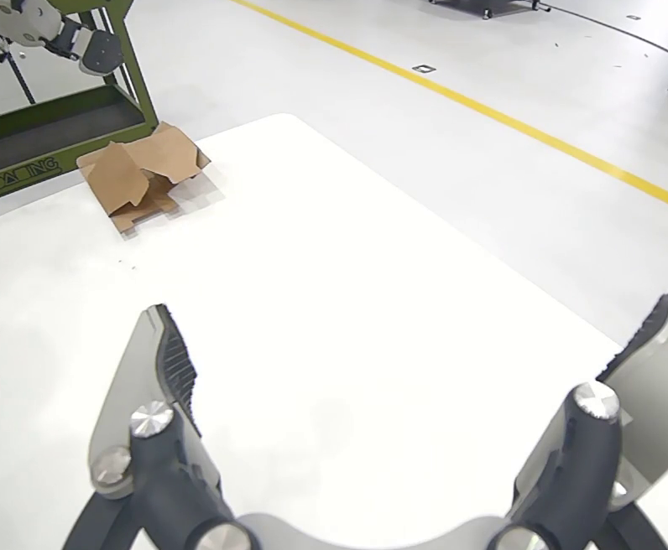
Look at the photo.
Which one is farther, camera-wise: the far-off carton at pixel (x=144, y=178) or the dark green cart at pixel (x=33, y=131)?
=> The dark green cart
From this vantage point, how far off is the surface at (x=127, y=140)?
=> 103.2cm
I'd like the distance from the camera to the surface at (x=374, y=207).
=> 54.8cm
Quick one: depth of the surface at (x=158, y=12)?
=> 331.0cm
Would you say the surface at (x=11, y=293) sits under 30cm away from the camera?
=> No
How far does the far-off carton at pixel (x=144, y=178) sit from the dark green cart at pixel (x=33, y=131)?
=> 78.4cm
